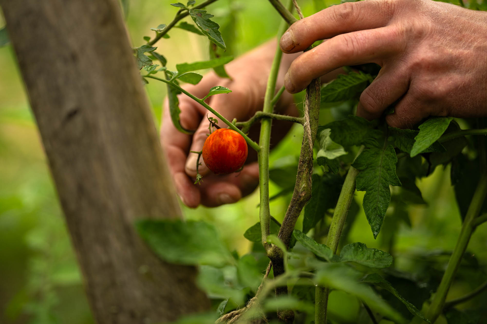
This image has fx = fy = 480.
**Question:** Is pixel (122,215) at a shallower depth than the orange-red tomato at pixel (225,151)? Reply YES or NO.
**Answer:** YES

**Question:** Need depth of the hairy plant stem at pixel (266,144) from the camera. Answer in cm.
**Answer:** 32.5 cm

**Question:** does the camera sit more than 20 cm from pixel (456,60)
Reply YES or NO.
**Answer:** YES

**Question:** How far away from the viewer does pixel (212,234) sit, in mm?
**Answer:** 226 mm

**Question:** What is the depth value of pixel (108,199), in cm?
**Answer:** 22.2 cm

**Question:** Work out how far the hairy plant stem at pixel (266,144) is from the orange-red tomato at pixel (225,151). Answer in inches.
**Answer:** 1.2 in

